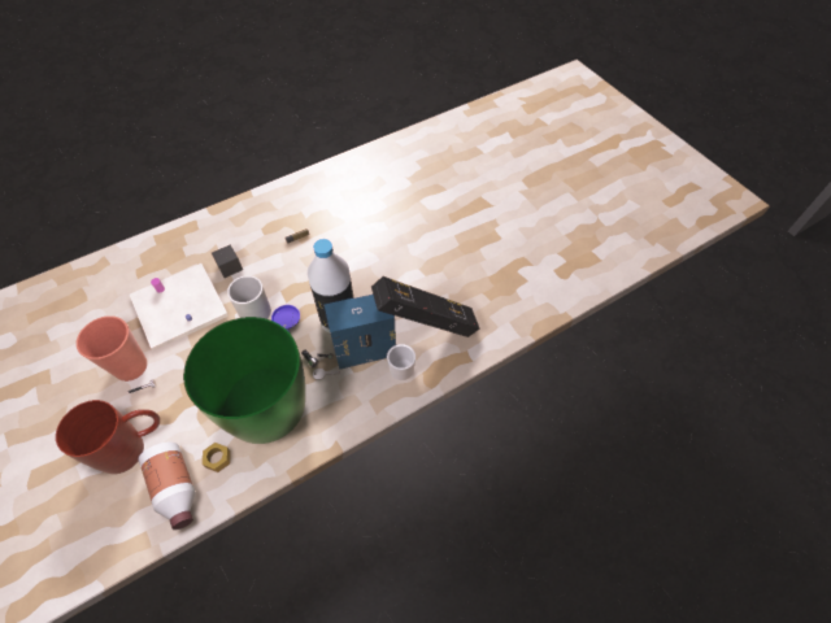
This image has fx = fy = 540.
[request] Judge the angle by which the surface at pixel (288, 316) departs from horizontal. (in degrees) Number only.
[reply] 2
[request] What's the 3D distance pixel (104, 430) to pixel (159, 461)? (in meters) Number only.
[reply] 0.139
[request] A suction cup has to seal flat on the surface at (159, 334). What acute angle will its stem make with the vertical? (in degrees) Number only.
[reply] 0
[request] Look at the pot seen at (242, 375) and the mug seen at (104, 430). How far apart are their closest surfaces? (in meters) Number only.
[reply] 0.074
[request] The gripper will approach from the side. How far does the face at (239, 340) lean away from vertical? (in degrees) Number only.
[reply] 4
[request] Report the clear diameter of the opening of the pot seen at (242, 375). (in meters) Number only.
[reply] 0.163
